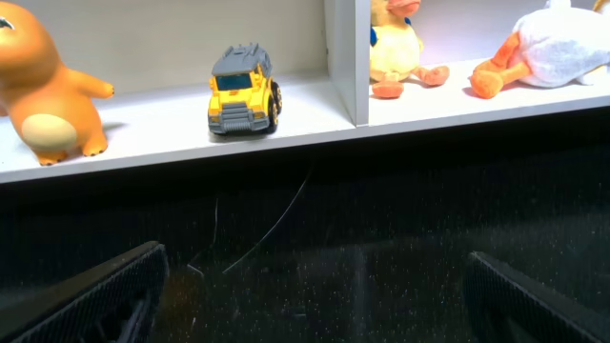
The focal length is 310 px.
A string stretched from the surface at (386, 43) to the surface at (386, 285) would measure 25.1 cm.
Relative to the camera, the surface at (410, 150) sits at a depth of 42.3 cm.
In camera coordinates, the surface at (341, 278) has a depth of 26.4 cm.
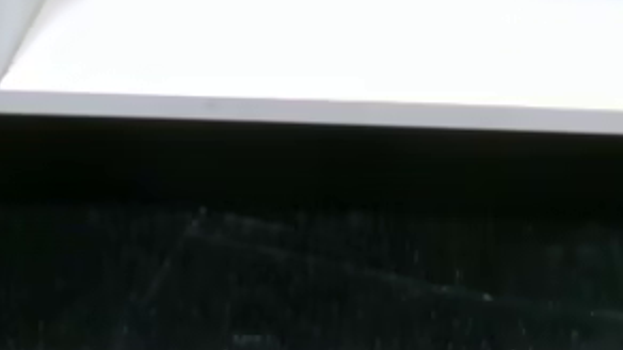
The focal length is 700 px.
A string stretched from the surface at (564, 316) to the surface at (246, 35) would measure 20.2 cm.
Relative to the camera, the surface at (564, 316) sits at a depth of 33.8 cm.
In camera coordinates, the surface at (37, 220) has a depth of 35.6 cm.
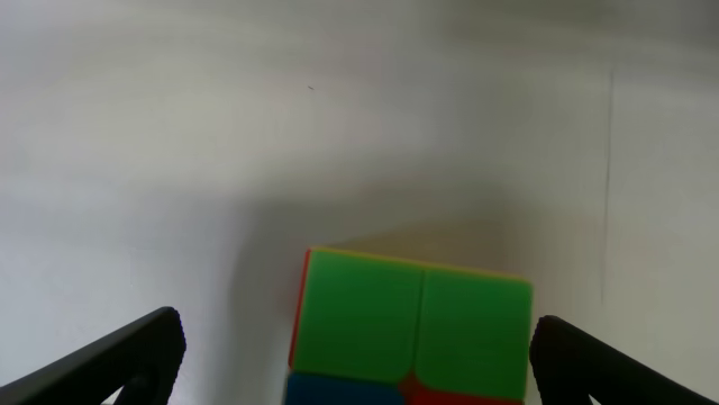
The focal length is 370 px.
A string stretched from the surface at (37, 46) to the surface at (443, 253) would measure 16.1 cm.
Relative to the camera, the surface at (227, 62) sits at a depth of 13.4 cm.
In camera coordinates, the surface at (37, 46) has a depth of 12.8 cm.
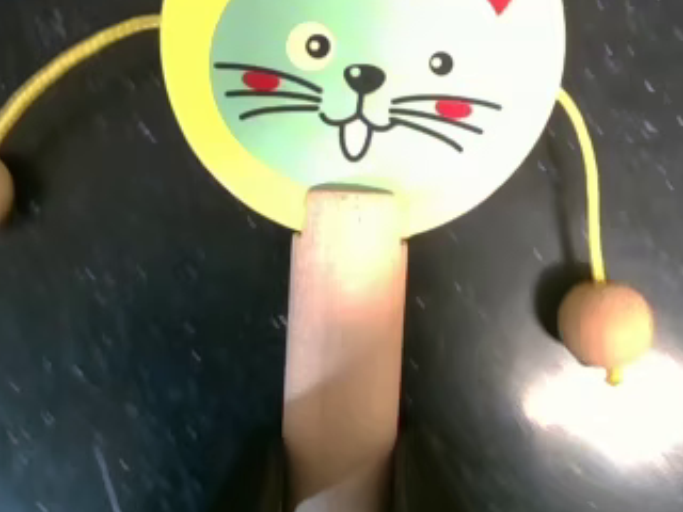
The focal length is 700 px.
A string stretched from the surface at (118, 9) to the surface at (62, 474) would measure 6.5 cm.
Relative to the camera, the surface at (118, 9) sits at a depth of 9.4 cm.
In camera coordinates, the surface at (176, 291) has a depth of 9.6 cm.
